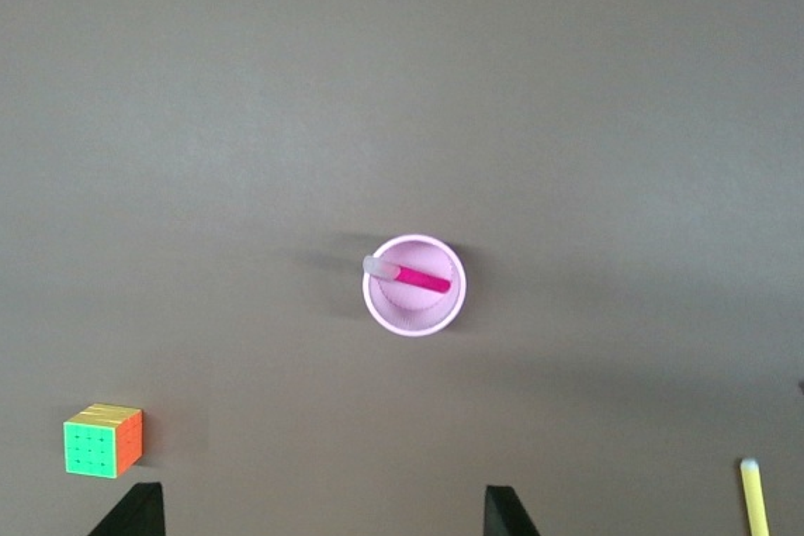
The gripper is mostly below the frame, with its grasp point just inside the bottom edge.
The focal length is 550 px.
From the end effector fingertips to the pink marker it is 12.6 inches.
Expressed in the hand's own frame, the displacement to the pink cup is 2.3 inches to the right, 1.2 inches up and 16.1 inches forward.
